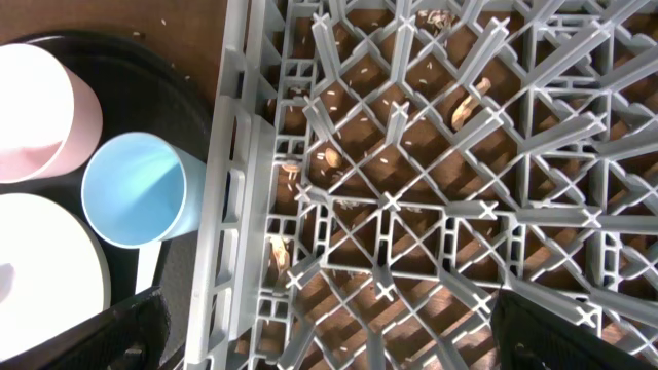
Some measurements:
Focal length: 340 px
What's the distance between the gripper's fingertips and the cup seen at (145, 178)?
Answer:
0.229 m.
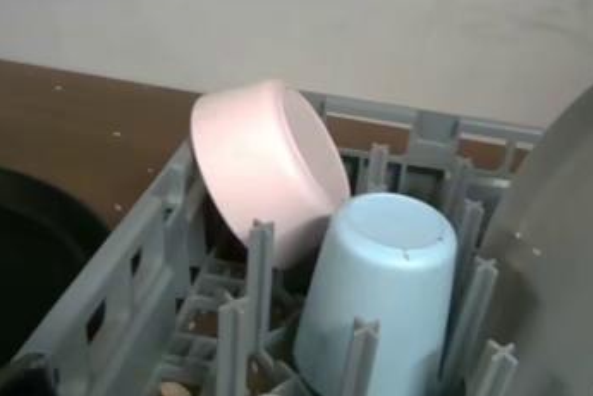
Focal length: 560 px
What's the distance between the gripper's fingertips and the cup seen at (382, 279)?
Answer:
0.139 m.
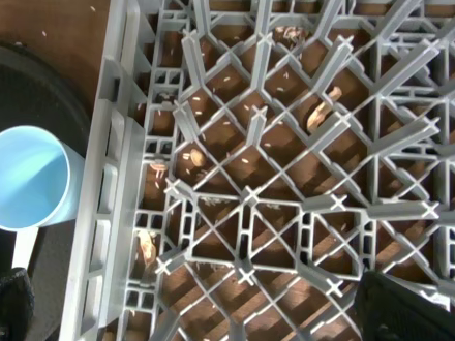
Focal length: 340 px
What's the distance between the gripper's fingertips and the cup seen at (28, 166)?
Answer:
0.244 m.
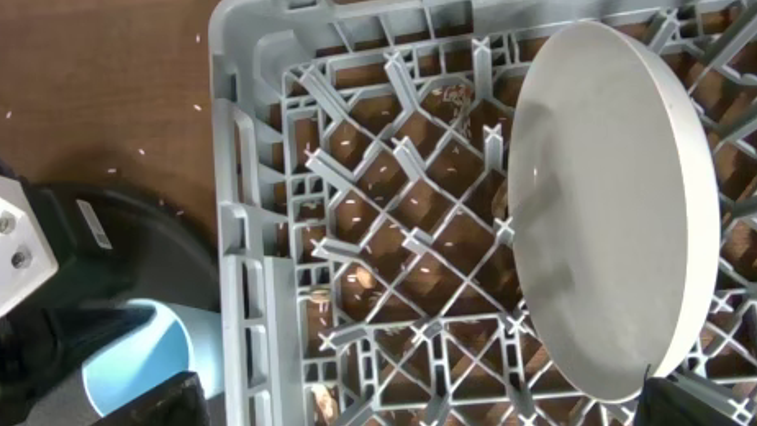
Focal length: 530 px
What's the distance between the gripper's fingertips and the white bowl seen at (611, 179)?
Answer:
0.206 m.
